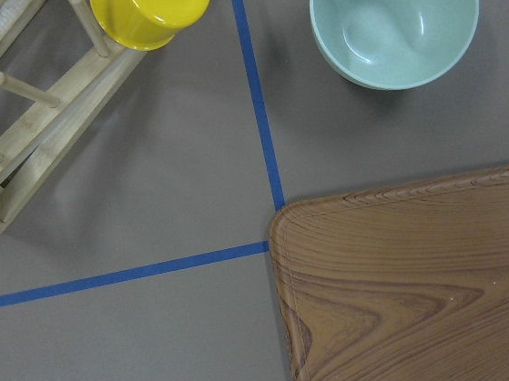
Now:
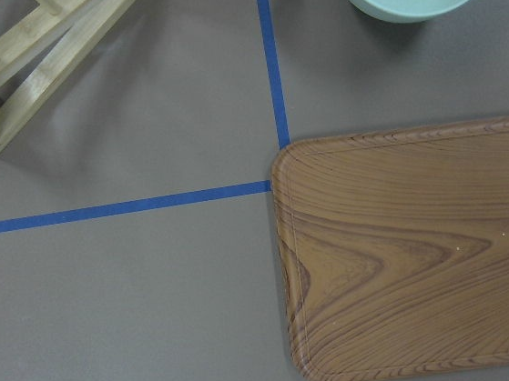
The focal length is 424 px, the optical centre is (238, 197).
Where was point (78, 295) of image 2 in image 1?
[89, 361]
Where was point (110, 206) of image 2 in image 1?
[115, 274]
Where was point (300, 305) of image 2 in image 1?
[304, 361]
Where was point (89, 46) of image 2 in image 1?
[87, 123]
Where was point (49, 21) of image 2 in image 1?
[49, 114]
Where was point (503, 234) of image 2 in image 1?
[495, 282]
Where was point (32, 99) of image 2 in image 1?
[35, 178]
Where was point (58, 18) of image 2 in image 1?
[57, 110]
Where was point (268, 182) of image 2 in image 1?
[266, 243]
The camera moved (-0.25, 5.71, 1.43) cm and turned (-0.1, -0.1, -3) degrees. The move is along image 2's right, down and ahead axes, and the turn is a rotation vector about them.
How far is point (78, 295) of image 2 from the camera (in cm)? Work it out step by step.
Match in image 1: (89, 361)
Lens distortion: small
With the camera's turn undone = (89, 361) rotated by (0.1, 0.1, 3) degrees = (82, 352)
Parallax in y = 352 - 295 = 57 px
Pixels from centre = 352 - 197 = 155 px
Depth = (focal length * move down - pixels from centre * move ahead) / parallax = (424 * 5.71 - 155 * 1.43) / 57 = (2421.04 - 221.65) / 57 = 2199.39 / 57 = 38.6 cm
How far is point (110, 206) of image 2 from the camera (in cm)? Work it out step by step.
Match in image 1: (115, 274)
Lens distortion: small
With the camera's turn undone = (115, 274) rotated by (0.1, 0.1, 3) degrees = (112, 267)
Parallax in y = 267 - 206 = 61 px
Pixels from centre = 267 - 197 = 70 px
Depth = (focal length * move down - pixels from centre * move ahead) / parallax = (424 * 5.71 - 70 * 1.43) / 61 = (2421.04 - 100.1) / 61 = 2320.94 / 61 = 38.0 cm
